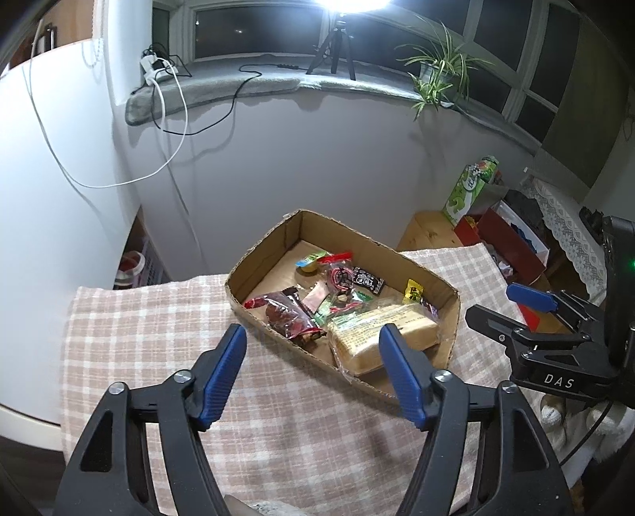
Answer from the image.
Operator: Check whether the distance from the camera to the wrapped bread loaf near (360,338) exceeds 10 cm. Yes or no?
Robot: Yes
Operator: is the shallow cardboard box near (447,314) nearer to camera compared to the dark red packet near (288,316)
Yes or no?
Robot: No
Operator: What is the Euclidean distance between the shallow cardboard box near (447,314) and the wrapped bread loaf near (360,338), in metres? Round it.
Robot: 0.15 m
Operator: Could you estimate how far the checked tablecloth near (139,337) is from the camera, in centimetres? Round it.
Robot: 25 cm
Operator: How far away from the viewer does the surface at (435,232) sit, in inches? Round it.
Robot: 33 in
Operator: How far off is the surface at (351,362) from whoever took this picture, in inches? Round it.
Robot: 8 in
